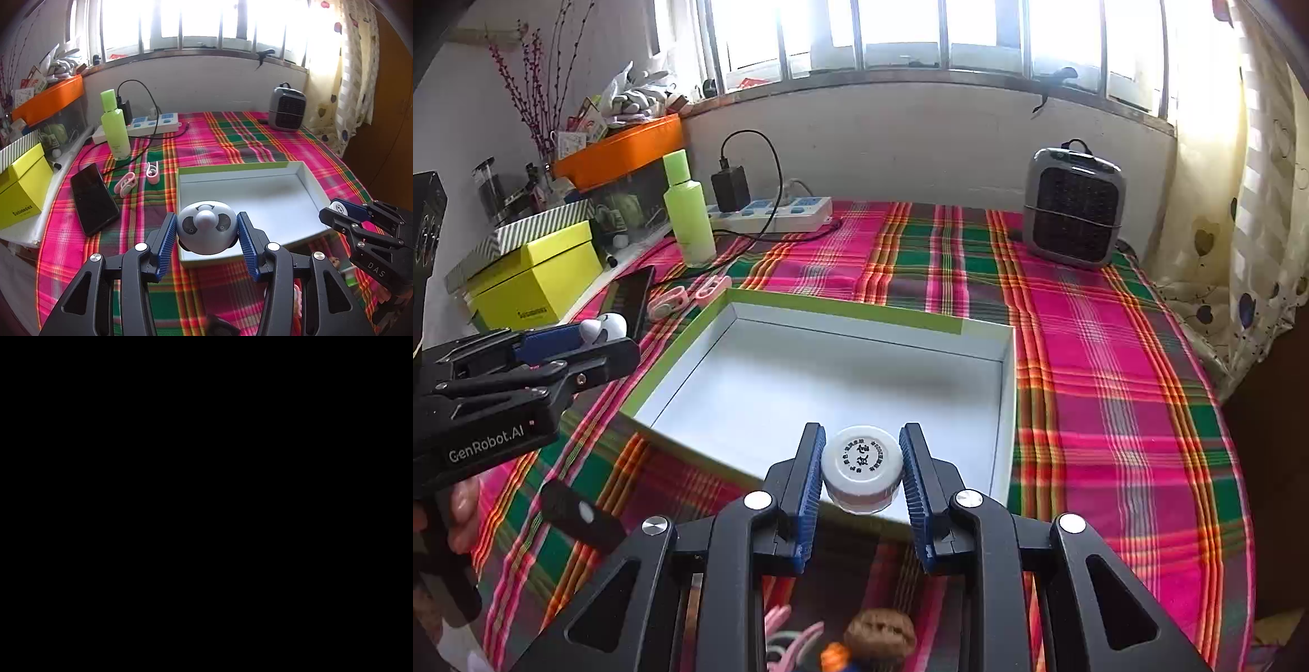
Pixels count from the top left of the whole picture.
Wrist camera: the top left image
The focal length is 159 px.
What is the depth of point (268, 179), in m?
0.284
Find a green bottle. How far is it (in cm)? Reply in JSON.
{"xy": [114, 126], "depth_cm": 26.6}
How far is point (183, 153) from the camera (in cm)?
33.4
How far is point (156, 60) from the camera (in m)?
0.415
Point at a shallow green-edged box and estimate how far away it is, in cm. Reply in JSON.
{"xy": [296, 169], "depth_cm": 28.7}
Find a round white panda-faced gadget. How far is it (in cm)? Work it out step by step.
Position in the image: (207, 227)
Opposite edges: (177, 228), (237, 227)
Apparent size = sqrt((237 - 177)^2 + (228 - 227)^2) = 60 px
True size: about 4.2 cm
Distance = focal length * true size / apparent size = 159 * 4.2 / 60 = 11.1 cm
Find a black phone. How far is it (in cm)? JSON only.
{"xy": [92, 196], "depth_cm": 22.9}
